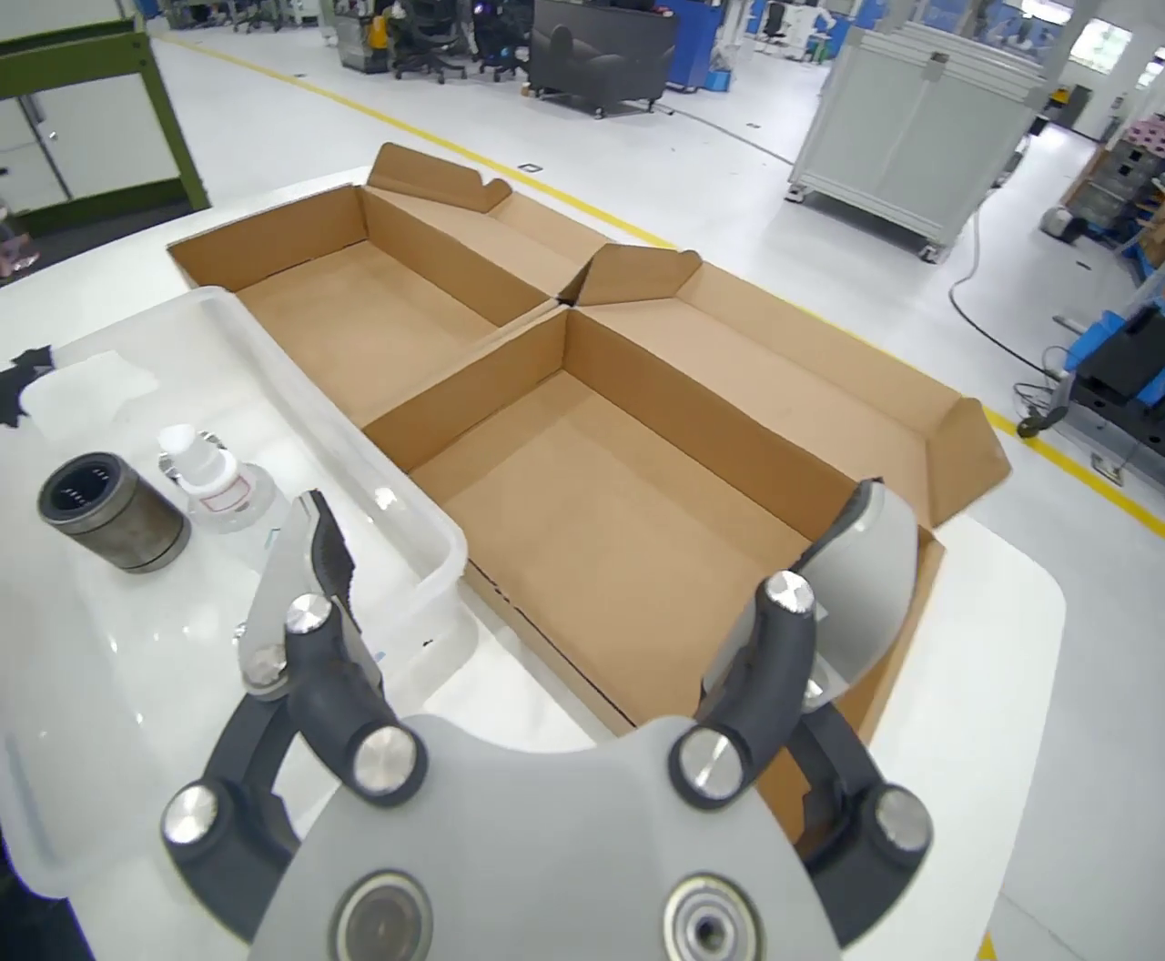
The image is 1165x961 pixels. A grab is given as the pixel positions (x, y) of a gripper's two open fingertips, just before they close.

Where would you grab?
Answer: [[181, 515], [231, 423]]

